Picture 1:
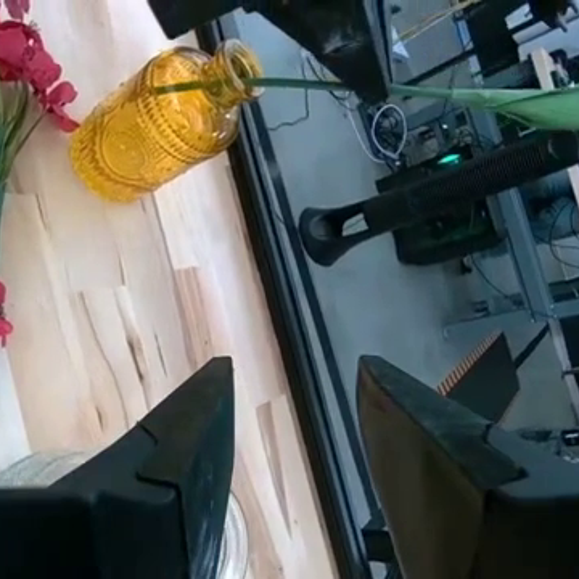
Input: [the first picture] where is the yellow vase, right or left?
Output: Left
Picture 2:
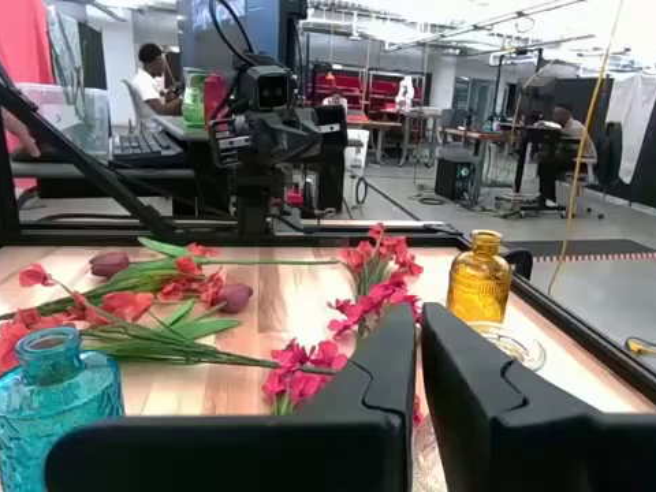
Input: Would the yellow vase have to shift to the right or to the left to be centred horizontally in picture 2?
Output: Left
